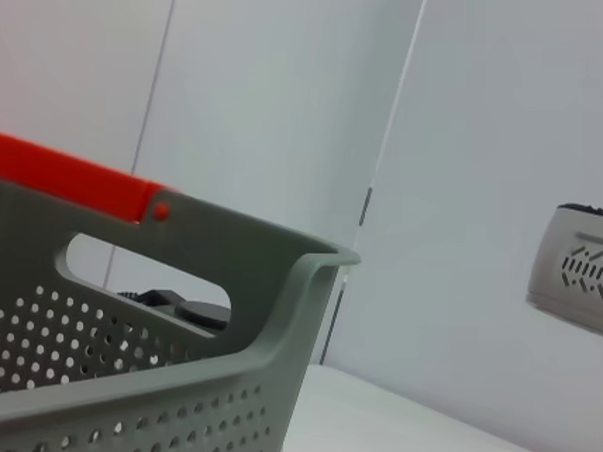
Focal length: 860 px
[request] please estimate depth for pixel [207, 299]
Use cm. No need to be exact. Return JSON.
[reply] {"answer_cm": 75}
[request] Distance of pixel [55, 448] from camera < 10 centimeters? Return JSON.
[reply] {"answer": false}
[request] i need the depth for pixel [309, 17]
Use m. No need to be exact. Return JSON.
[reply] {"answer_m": 0.76}
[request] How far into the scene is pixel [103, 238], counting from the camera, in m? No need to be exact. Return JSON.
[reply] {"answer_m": 0.45}
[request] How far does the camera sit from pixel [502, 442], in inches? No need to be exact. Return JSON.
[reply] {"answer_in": 34}
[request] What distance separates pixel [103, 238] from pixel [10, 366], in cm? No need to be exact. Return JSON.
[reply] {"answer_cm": 9}
